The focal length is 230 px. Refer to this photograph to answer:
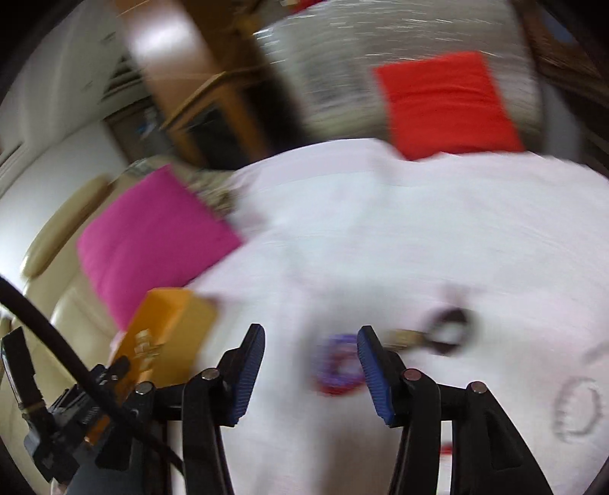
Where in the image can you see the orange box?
(168,332)

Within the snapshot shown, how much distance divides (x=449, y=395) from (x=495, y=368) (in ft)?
0.413

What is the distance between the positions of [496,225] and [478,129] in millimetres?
416

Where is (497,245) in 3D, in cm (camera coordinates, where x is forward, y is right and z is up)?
(20.7, 22.1, 2.7)

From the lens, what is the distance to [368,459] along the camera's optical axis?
0.134 metres

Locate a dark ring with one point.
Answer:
(451, 326)

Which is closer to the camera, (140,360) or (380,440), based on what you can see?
(380,440)

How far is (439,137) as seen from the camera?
1.552 feet

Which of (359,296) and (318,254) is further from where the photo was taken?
(318,254)

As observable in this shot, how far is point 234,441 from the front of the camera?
18.2 cm

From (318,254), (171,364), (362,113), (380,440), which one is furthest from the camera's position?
(362,113)

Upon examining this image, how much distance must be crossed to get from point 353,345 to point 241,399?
16.1 cm

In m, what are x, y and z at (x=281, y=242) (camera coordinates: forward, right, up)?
(0.415, -0.048, 0.047)

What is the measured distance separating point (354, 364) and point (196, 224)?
1.449 ft

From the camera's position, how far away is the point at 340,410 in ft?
0.583

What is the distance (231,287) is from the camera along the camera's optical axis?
1.247 ft

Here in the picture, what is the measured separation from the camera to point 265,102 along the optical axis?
737mm

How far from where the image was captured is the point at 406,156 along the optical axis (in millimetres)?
543

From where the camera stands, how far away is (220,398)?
70 millimetres

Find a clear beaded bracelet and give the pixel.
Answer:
(577,408)
